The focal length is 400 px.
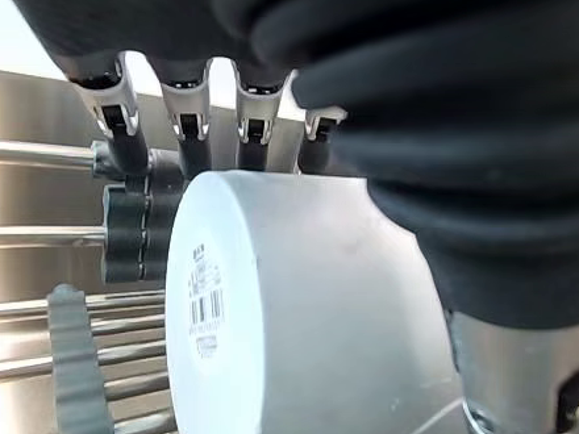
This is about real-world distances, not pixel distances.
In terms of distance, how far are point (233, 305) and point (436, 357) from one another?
4.7 centimetres

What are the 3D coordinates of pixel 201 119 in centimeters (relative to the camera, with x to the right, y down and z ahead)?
(-3.1, -3.5, 14.2)

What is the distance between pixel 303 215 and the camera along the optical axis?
0.305ft

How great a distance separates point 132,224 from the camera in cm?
16.9

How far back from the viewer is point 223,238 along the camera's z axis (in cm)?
10.1

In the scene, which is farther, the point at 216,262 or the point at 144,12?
the point at 216,262

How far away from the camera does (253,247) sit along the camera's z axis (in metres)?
0.09

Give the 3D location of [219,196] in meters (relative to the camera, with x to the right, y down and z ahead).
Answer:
(-0.019, -0.005, 0.104)

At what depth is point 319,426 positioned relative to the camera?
9.0 cm

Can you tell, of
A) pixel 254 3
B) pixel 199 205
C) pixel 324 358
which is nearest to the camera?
pixel 254 3

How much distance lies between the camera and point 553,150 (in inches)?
2.04

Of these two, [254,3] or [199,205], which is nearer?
[254,3]

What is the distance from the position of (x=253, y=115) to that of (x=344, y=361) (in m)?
0.10

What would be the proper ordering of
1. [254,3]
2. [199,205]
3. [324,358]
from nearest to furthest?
[254,3] < [324,358] < [199,205]

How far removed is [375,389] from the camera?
3.44 inches

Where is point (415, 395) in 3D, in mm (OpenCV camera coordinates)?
(27, 39, 88)

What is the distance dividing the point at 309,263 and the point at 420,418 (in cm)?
4.3

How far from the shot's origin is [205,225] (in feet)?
0.36

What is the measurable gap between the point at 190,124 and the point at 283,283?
0.259 feet

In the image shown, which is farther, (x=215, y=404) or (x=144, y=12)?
(x=215, y=404)

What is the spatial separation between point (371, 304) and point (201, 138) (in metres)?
0.10

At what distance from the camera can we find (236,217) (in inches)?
3.73

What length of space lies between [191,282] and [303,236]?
0.157 feet
